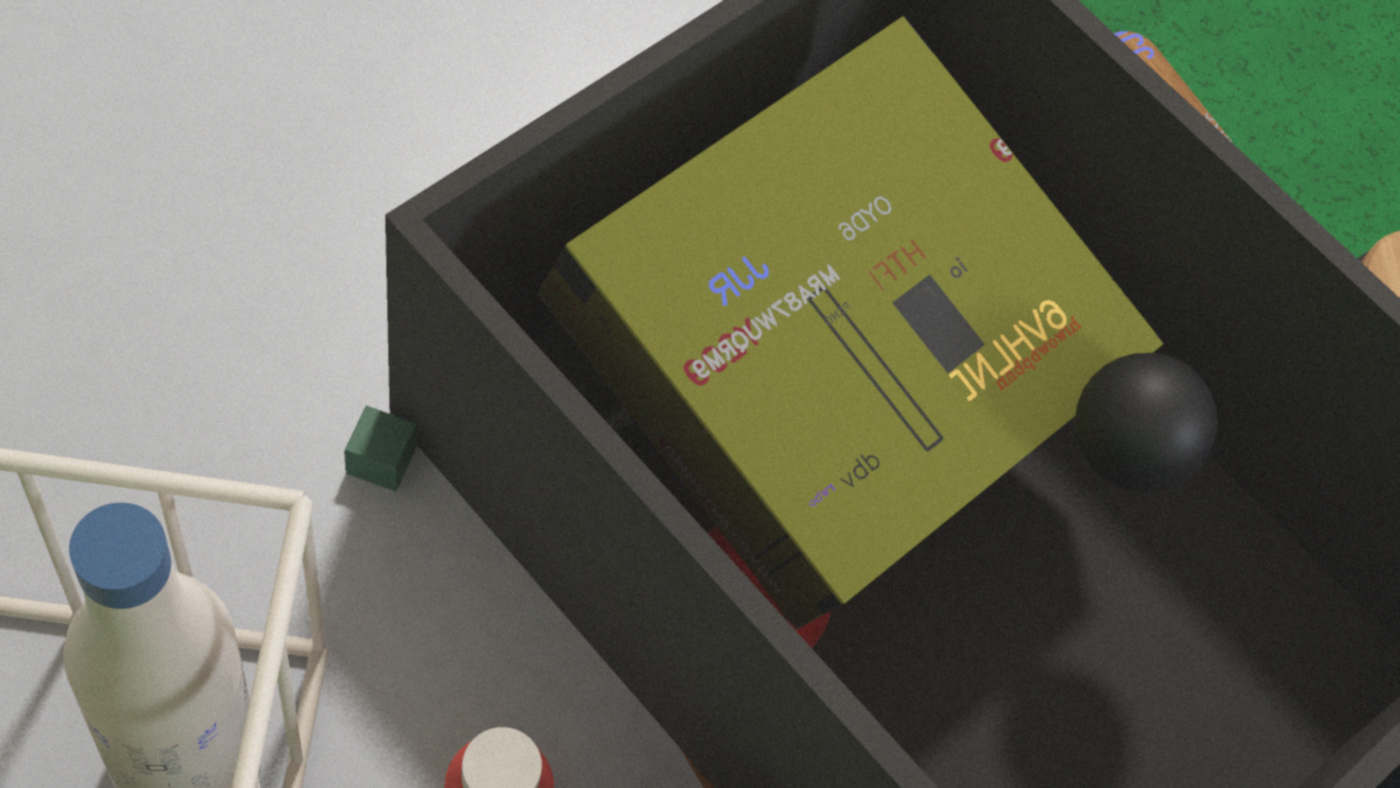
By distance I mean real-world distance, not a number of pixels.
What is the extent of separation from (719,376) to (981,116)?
17.0 cm

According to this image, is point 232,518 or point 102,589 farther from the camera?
point 232,518

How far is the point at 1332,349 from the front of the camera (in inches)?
34.44

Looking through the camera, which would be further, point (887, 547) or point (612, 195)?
point (612, 195)

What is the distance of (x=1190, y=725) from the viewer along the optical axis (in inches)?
36.40

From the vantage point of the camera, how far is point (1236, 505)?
0.98 m

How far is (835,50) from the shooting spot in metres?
0.97

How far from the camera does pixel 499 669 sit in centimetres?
90.1

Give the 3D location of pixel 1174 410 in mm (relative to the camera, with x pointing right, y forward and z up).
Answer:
(184, 810, -6)

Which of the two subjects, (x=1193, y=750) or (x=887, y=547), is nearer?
(x=887, y=547)

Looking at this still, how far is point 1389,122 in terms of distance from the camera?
1.87 m

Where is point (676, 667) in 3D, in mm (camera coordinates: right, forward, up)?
(-9, 836, -110)

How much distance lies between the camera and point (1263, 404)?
36.75 inches

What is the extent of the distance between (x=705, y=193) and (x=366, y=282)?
21.7 cm

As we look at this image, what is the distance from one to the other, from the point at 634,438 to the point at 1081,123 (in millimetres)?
246

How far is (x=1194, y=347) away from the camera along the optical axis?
3.115 feet

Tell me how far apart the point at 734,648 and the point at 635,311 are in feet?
0.46
